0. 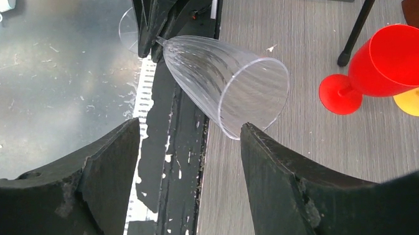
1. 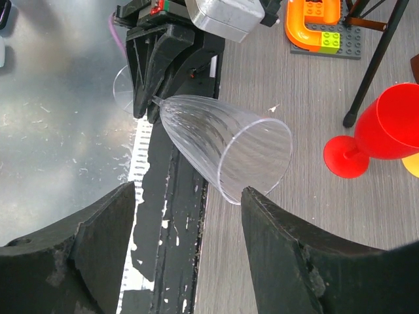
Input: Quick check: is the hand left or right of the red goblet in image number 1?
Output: left
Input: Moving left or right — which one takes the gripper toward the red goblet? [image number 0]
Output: right
